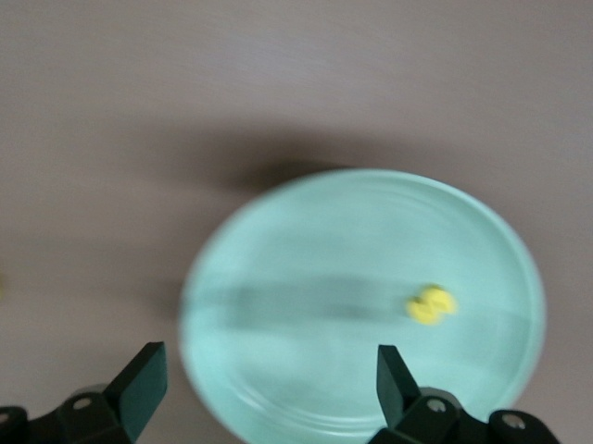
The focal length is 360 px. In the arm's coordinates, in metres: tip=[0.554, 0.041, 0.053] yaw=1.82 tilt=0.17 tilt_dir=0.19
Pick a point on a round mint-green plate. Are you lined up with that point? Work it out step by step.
Round mint-green plate: pixel (306, 282)
Spot straight below the gripper: (280, 300)
Offset right in the picture ≈ 0.015 m
Offset up in the picture ≈ 0.012 m
Picture right, in the arm's axes = (cos(yaw), sin(yaw)) = (cos(1.82), sin(1.82)) = (-0.247, 0.969)
Picture up, in the arm's axes = (-sin(yaw), cos(yaw)) = (-0.969, -0.247)
Move = offset right * picture right + offset up * picture up = 0.015 * (-0.247, 0.969) + 0.012 * (-0.969, -0.247) = (-0.015, 0.012) m
Goal = tip + move = (0.554, 0.041) + (-0.015, 0.012) = (0.539, 0.053) m
Distance to move = sqrt((-0.015)^2 + 0.012^2) = 0.019 m
Lined up (within 0.02 m)? 0.019 < 0.02, so yes
